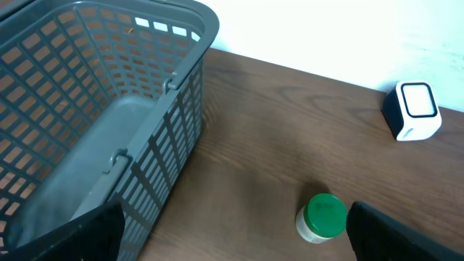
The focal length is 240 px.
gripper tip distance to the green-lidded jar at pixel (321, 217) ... 32.9 centimeters
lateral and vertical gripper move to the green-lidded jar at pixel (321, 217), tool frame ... right by 14.0 centimeters, then down by 21.6 centimeters
